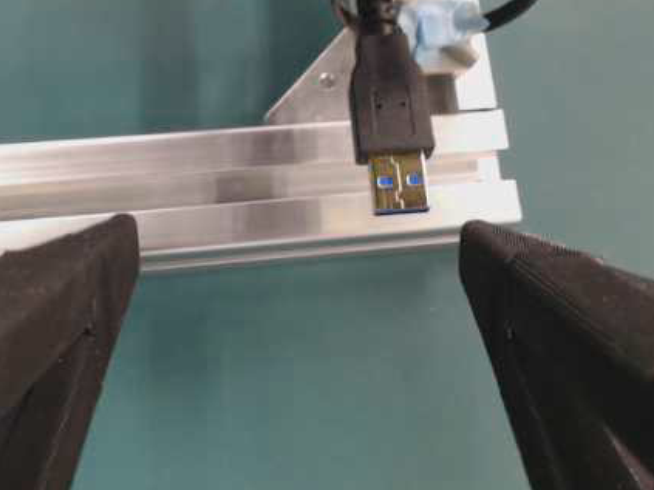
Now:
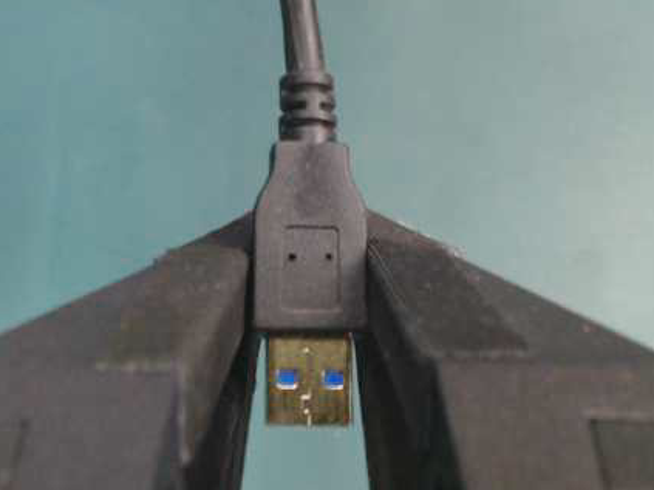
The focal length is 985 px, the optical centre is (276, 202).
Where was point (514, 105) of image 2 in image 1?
hidden
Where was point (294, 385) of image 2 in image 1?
moved
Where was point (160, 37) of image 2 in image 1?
[250, 435]
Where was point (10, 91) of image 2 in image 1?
out of view
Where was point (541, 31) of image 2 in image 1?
hidden
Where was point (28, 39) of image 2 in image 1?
[133, 451]
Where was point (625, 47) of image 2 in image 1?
out of view
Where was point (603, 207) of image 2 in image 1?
out of view
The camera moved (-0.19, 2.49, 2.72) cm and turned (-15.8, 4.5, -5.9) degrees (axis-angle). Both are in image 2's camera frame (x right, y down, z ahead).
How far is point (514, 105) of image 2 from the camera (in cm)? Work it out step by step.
Same point in image 1: hidden, so can't triangulate
Depth ~ 24.5 cm
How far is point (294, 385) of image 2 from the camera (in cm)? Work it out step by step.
Same point in image 1: it moved, so can't triangulate
Depth ~ 11.6 cm
